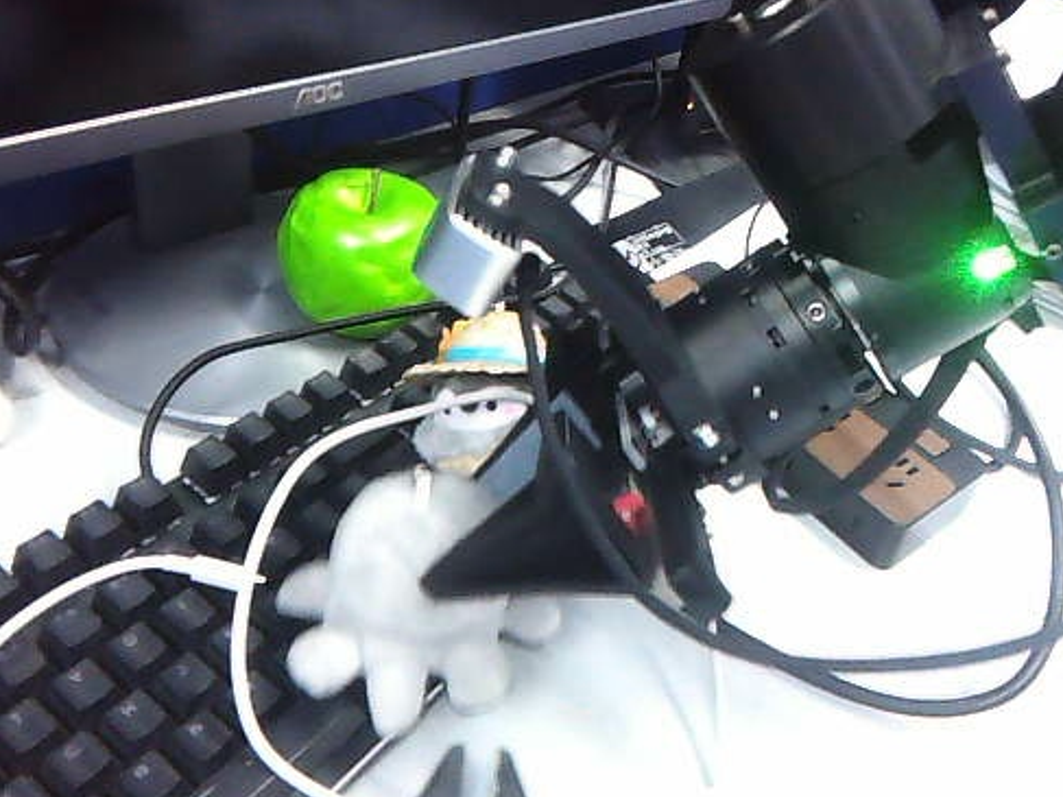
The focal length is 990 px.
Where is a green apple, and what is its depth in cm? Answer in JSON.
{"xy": [356, 234], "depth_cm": 45.7}
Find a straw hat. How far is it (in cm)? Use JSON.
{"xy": [481, 363], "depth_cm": 36.9}
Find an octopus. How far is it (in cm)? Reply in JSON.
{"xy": [393, 603], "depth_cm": 31.7}
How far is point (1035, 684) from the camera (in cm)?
41.7
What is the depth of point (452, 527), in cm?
31.6
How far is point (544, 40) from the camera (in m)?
0.51
